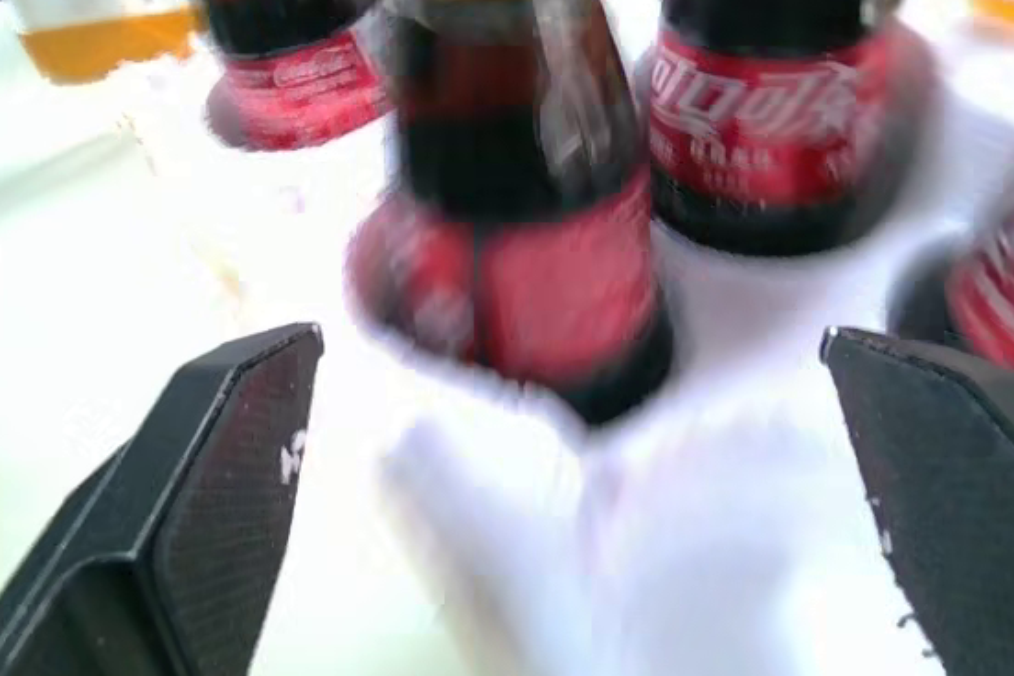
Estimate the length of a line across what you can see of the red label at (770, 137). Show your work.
True size ≈ 3.2 cm
Edge pixels: (770, 61), (770, 204)
Apparent size = 204 - 61 = 143 px
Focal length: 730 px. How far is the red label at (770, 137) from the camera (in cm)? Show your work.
Depth = focal length · true size / apparent size = 730 · 3.2 / 143 = 16.3 cm
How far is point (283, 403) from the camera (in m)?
0.086
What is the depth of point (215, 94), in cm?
21.9
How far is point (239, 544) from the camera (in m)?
0.072
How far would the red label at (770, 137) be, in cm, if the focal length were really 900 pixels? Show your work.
Depth = focal length · true size / apparent size = 900 · 3.2 / 143 = 20.1 cm
